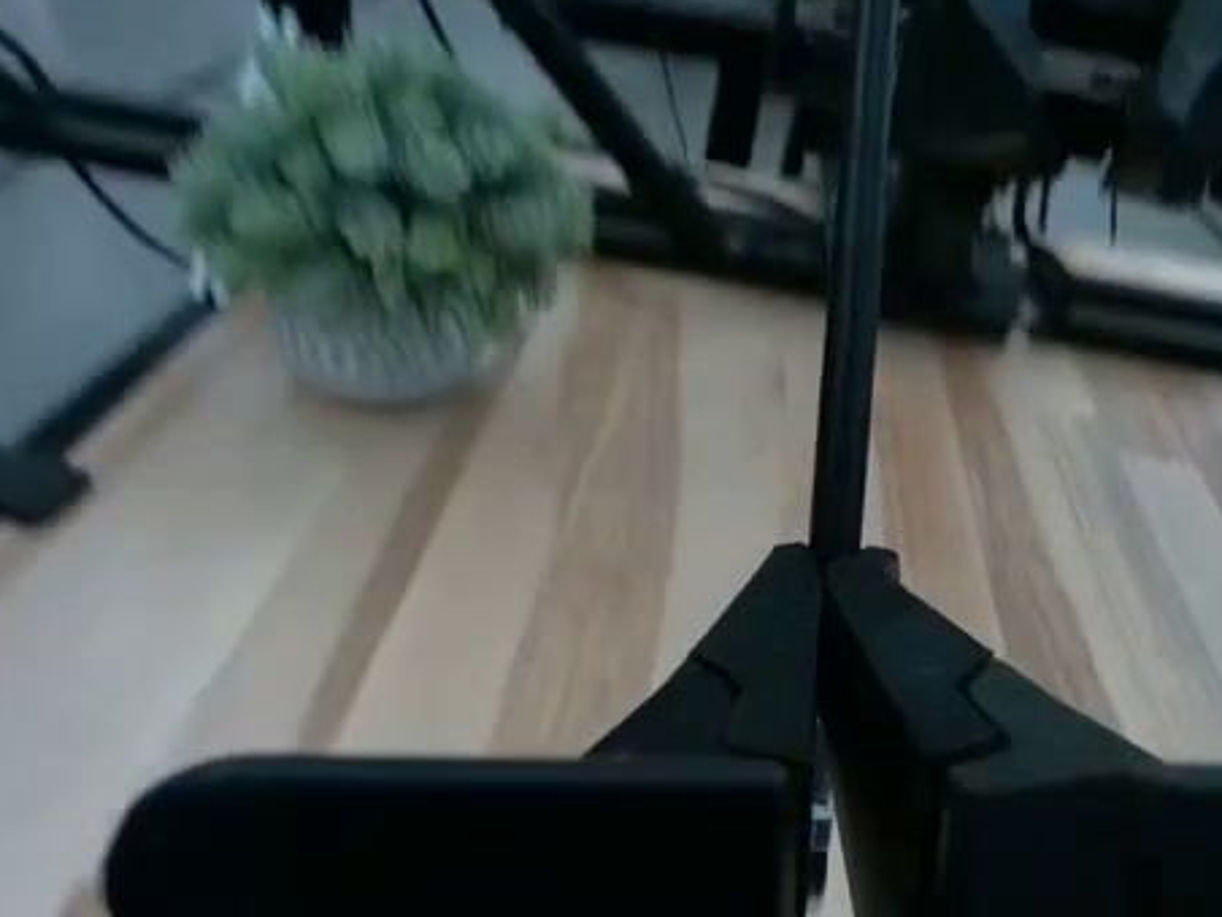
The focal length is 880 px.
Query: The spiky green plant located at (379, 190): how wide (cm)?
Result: About 9.7 cm across.
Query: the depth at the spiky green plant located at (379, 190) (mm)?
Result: The depth is 310 mm.
